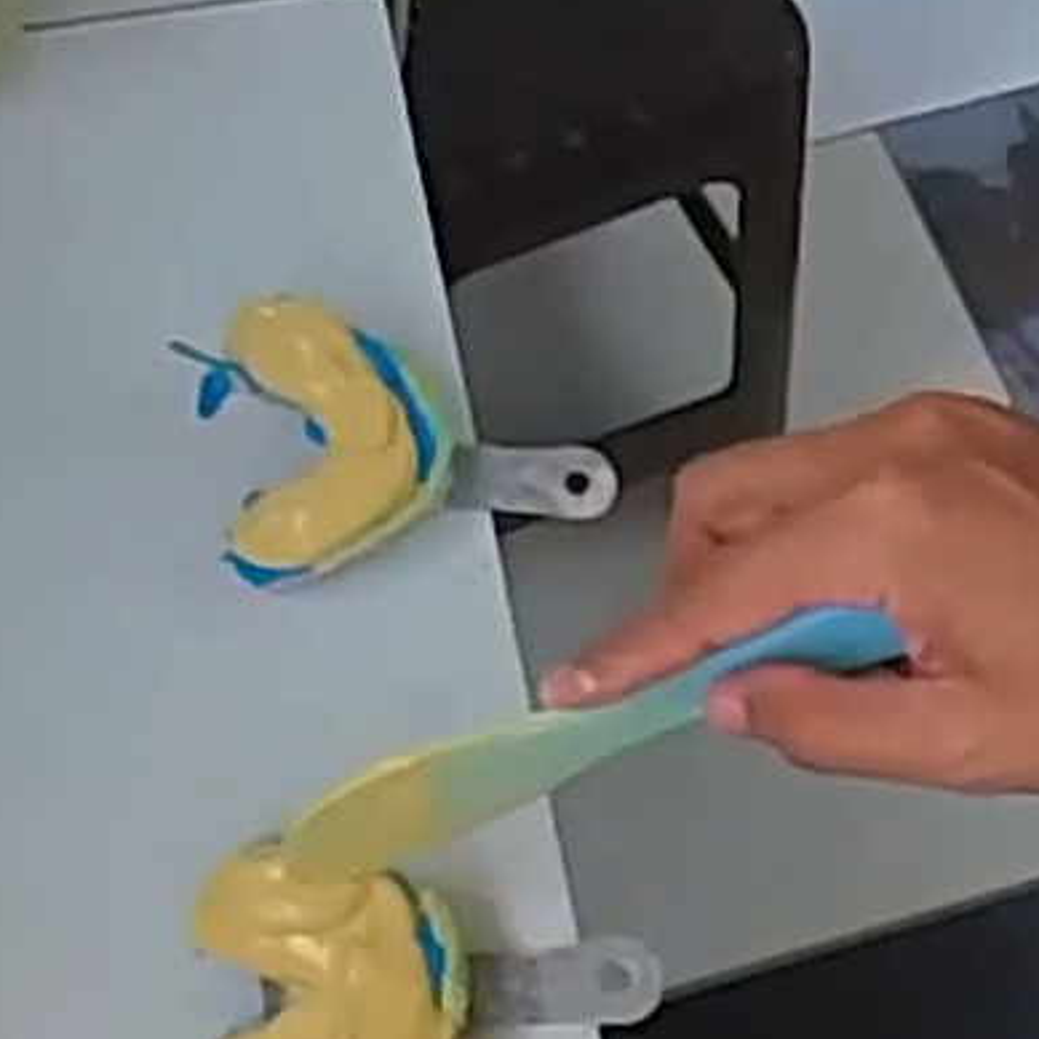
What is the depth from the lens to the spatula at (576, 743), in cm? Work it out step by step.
Opposite edges: (284, 861), (891, 618)
Real size across the view ≈ 14.3 cm
Apparent size = √((891 - 284)² + (861 - 618)²) = 654 px
Focal length ≈ 2060 px
Distance from the camera = focal length · real size / apparent size = 2060 · 14.3 / 654 = 45.0 cm
